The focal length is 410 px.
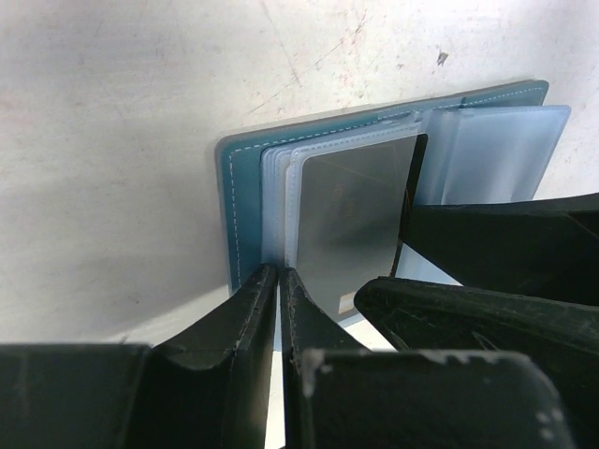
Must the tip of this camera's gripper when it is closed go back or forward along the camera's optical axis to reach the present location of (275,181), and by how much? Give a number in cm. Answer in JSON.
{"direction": "back", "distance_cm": 1.8}

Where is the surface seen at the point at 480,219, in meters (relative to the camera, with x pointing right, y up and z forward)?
(0.071, 0.002, 0.159)

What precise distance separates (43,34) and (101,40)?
0.012 metres

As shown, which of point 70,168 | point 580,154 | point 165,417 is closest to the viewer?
point 165,417

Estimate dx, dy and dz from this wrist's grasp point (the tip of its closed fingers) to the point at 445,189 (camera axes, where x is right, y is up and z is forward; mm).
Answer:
(68, 33, 18)

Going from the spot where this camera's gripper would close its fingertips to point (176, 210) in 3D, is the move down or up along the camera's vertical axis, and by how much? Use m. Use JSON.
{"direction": "up", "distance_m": 0.023}

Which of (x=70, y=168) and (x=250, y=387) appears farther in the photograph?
(x=70, y=168)

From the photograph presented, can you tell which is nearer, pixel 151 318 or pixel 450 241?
pixel 151 318

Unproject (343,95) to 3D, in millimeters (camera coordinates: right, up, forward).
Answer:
(14, 43, 136)

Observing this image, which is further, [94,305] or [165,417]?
[94,305]

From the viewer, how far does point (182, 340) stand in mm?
80

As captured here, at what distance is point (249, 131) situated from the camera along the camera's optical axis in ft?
0.407

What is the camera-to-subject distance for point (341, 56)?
128 mm

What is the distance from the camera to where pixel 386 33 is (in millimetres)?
132

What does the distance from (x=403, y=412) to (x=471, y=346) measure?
0.099 metres

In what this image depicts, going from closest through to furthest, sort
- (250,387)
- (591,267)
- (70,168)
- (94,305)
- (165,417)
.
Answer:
(165,417), (250,387), (70,168), (94,305), (591,267)

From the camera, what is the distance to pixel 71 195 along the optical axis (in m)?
0.105

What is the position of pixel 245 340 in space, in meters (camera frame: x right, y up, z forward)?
(-0.011, -0.023, 0.080)

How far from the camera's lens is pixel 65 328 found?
0.125 meters

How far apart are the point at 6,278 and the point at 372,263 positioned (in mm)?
131

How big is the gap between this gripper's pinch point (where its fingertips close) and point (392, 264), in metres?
0.061

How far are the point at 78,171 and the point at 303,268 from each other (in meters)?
0.083

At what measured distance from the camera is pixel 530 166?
0.612 ft

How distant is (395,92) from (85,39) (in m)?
0.100

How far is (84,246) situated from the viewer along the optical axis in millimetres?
115

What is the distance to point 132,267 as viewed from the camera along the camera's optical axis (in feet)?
0.414

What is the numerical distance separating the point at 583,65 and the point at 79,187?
231mm
